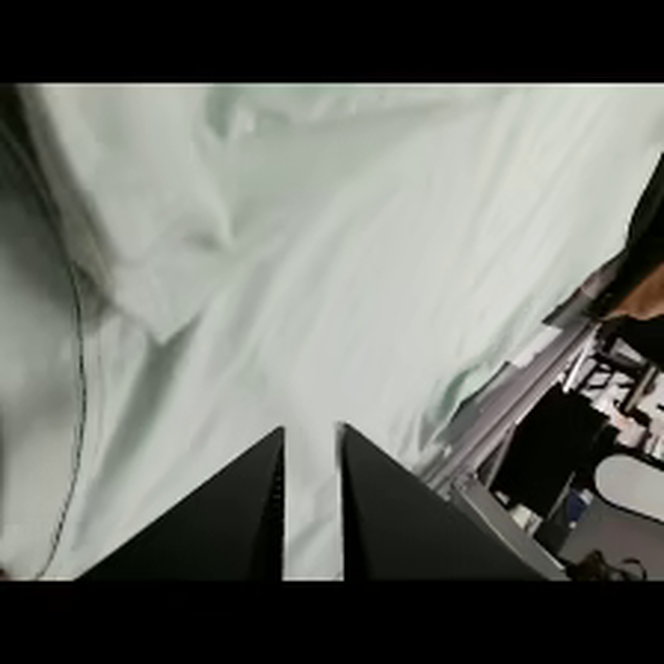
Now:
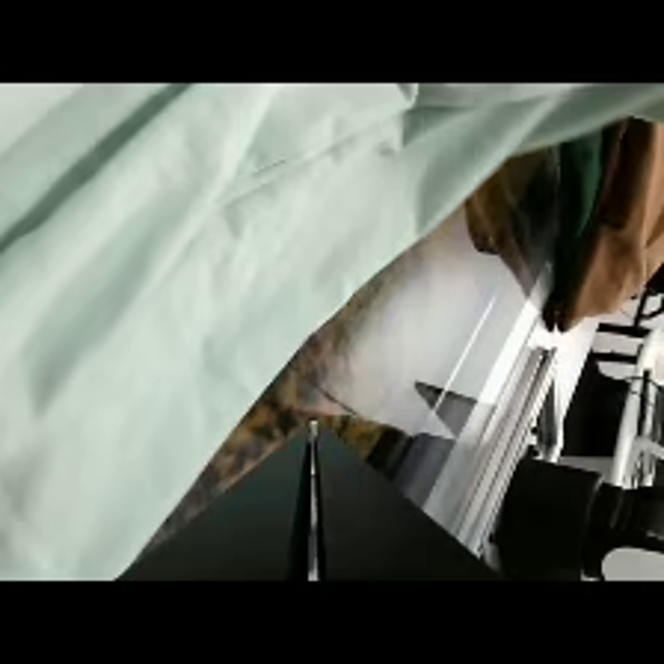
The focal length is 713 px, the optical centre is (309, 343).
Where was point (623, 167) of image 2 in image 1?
out of view
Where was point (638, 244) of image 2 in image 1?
out of view
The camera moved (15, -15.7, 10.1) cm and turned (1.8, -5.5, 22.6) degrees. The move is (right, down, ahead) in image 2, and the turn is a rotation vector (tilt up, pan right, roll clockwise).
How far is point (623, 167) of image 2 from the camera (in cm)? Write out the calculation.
In image 1: out of view, so can't triangulate
Depth ≈ 64.0 cm
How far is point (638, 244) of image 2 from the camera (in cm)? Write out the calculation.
In image 1: out of view, so can't triangulate
Depth ≈ 70.3 cm
